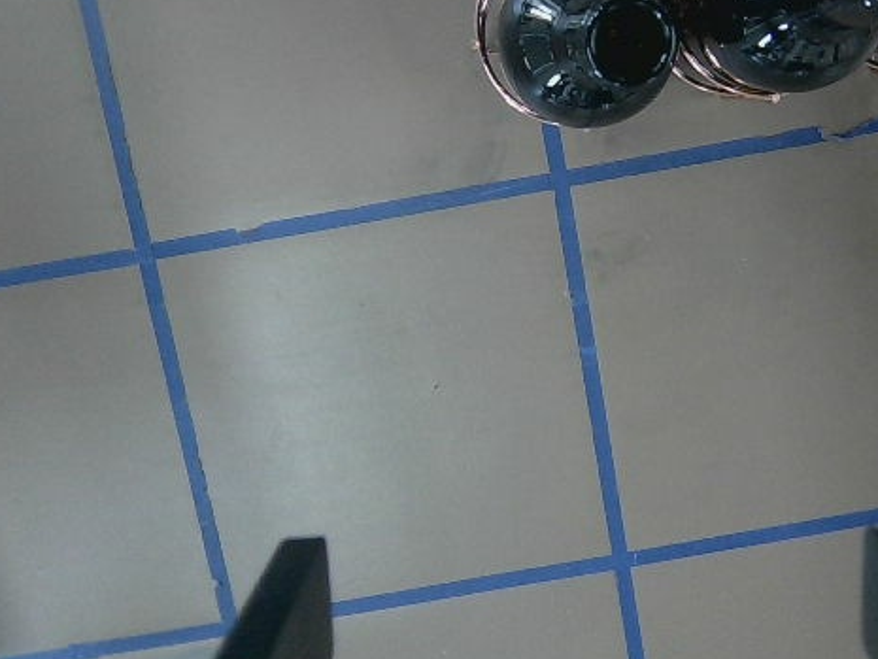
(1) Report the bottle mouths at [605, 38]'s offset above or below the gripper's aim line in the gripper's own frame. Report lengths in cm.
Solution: up by 10.1
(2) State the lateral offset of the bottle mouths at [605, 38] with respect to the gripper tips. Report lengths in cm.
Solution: right by 1.0
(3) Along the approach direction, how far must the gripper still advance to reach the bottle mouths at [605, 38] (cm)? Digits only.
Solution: 10.0
